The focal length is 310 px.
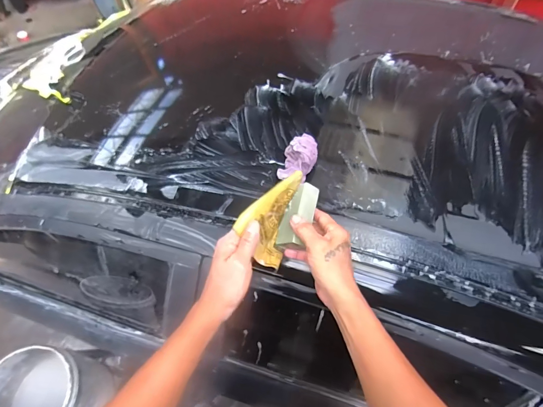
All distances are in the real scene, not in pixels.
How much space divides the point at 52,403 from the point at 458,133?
1.651 m

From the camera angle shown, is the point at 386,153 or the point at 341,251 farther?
the point at 386,153

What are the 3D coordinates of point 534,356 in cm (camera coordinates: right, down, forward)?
(55.6, 32.5, 66.4)

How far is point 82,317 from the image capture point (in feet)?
3.286

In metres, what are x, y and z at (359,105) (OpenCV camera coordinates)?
(0.223, -0.249, 0.799)

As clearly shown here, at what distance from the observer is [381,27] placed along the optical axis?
96.3 centimetres

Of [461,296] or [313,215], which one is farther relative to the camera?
[461,296]

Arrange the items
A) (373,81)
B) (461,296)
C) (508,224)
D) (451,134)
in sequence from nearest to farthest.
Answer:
(461,296), (508,224), (451,134), (373,81)

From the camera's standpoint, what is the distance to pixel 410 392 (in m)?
0.328

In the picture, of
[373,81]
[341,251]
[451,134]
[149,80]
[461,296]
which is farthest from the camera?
[149,80]

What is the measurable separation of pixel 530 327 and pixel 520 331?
0.023 metres

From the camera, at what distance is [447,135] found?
735mm

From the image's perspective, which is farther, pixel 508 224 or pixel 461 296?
pixel 508 224

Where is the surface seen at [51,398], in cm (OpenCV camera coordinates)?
(-84.5, 74.9, 120.5)

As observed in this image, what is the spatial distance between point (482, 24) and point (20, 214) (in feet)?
4.765

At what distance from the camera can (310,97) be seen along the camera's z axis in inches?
31.92

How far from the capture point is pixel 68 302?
1009 mm

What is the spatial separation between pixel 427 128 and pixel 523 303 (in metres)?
0.412

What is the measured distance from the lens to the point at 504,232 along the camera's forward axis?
24.53 inches

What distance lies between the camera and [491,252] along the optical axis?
23.90 inches

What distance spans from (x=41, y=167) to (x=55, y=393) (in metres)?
0.952

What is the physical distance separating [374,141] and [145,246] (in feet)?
1.900

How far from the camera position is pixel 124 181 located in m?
0.731
